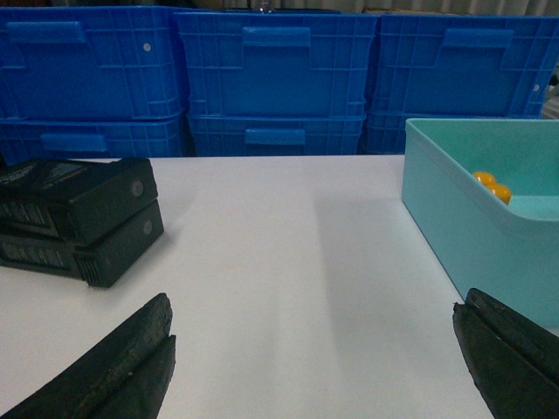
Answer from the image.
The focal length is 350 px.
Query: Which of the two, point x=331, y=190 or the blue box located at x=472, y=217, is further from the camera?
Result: point x=331, y=190
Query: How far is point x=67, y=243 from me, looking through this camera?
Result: 27.9 centimetres
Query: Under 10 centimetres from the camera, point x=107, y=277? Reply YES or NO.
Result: NO
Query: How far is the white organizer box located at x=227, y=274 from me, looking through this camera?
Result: I don't see the white organizer box anywhere in the frame.
